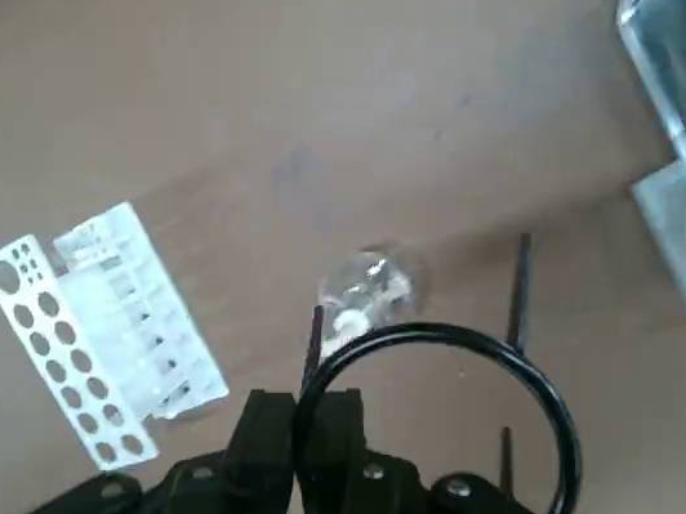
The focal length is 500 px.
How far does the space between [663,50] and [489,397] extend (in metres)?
0.303

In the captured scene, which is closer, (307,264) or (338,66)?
(338,66)

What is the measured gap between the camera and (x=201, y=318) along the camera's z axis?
501 mm

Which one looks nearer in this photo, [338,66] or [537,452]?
[338,66]

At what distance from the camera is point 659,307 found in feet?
1.291

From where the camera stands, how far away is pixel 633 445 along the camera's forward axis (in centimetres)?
43.0

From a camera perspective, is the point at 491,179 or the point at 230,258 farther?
the point at 230,258

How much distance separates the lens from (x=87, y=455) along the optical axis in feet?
1.963

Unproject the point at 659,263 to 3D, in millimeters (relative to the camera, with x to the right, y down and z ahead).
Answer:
(244, 5, 384)

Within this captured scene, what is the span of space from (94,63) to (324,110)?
22.2cm

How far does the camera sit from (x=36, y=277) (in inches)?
16.34

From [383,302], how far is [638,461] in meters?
0.261

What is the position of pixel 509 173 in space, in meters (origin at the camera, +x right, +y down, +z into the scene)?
(0.131, -0.066, 0.393)

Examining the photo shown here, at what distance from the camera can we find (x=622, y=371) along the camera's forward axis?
415 millimetres

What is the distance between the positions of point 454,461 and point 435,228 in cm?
23.0

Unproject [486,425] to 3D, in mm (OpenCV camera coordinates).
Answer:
(132, 156, 458)

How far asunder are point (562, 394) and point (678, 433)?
97mm

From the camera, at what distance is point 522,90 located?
1.227ft

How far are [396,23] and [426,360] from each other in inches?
11.20

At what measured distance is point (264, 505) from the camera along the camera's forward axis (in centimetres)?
10.5

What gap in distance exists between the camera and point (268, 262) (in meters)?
0.465
